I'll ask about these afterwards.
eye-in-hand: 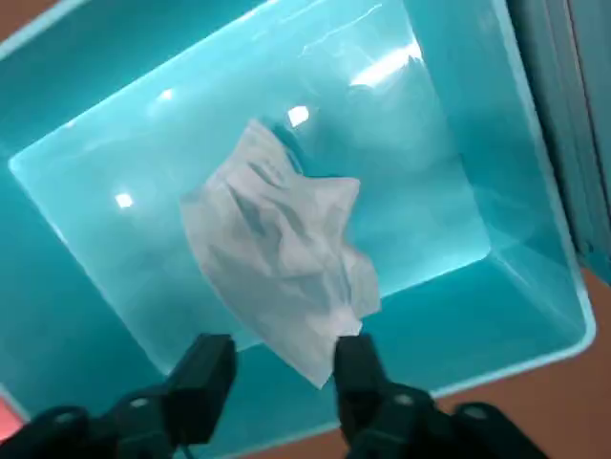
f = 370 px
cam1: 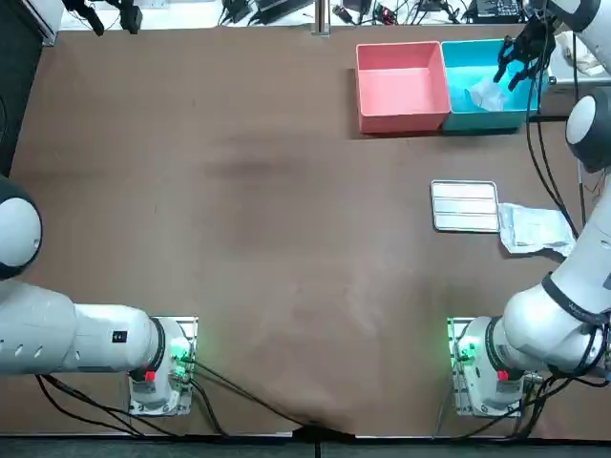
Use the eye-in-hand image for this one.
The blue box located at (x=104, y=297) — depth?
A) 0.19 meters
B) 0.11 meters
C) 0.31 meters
C)
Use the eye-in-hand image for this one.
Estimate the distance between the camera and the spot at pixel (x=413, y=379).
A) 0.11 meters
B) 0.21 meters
B)
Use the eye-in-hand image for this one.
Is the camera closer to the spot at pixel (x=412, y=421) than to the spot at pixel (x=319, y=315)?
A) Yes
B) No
A)
